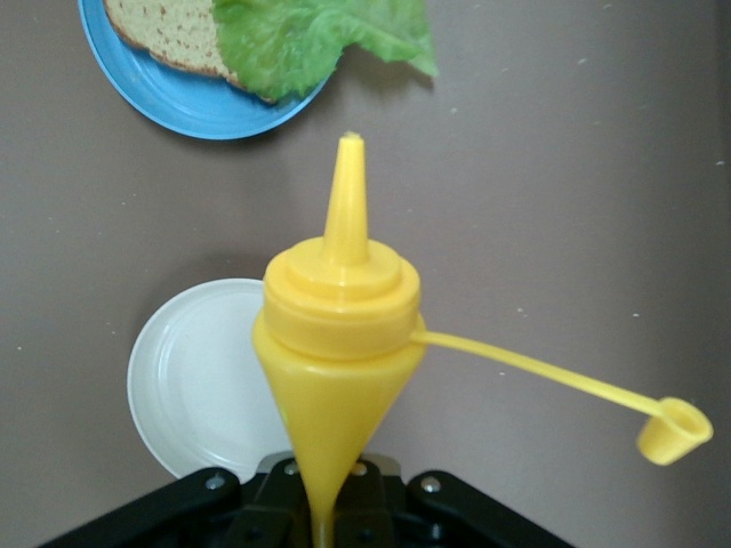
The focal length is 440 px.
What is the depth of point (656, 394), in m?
0.391
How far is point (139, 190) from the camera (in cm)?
35.8
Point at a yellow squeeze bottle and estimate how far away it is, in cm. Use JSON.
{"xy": [340, 336], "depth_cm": 9.6}
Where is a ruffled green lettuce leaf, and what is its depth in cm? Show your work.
Position in the image: (282, 46)
Endpoints: (219, 49), (432, 49)
Apparent size = 432 - 219 = 213 px
True size ≈ 15.4 cm
Depth = focal length · true size / apparent size = 440 · 15.4 / 213 = 31.8 cm
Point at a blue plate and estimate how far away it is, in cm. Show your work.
Position in the image: (201, 107)
Endpoints: (91, 48), (286, 121)
Apparent size = √((286 - 91)² + (121 - 48)²) = 208 px
True size ≈ 14.7 cm
Depth = focal length · true size / apparent size = 440 · 14.7 / 208 = 31.1 cm
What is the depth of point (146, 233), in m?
0.365
